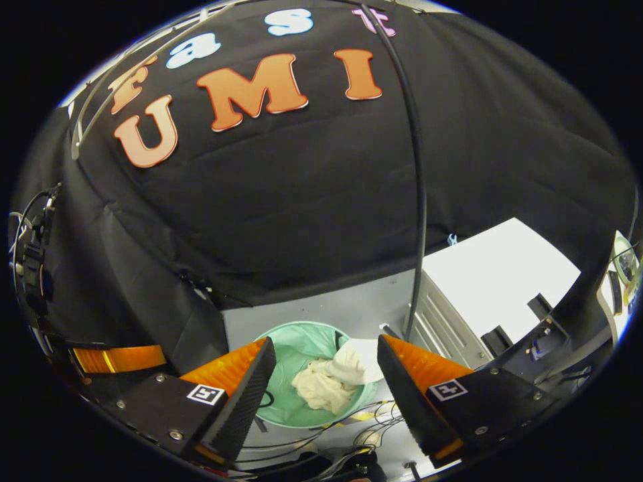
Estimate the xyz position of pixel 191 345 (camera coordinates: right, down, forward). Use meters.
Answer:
(-0.717, 0.646, 0.875)

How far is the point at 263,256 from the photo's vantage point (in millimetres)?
1086

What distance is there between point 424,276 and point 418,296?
11.8 centimetres

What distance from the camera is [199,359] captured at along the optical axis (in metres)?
0.875

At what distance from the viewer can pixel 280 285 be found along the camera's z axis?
4.083 ft

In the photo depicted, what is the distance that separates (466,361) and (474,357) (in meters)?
0.050

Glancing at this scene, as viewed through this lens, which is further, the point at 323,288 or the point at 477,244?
the point at 323,288

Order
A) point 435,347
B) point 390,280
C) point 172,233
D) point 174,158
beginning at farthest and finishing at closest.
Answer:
point 390,280 > point 172,233 > point 174,158 > point 435,347

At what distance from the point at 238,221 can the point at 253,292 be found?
56.8 centimetres

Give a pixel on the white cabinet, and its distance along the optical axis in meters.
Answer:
(494, 281), 0.418 meters

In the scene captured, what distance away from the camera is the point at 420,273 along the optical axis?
515 millimetres

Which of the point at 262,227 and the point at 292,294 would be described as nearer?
the point at 262,227

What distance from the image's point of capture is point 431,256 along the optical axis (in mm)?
570

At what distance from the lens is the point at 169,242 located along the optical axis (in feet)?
3.057

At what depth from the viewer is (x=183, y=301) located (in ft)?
3.191

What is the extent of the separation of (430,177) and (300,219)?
0.714 meters

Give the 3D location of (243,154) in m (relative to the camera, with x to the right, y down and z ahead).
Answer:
(-0.309, -0.394, 0.745)

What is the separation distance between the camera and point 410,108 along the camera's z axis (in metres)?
0.279
